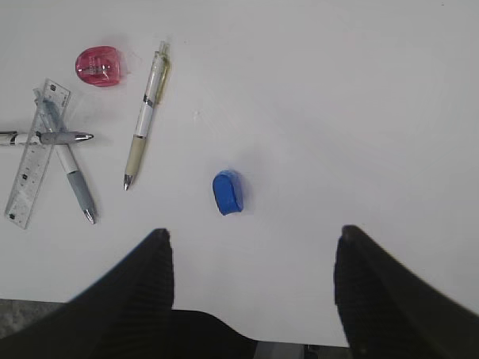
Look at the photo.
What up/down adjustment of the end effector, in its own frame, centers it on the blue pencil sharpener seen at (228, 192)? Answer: 3.8 in down
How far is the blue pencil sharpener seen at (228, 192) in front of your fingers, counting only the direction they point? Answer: 7.7 in
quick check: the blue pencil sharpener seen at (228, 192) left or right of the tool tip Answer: left
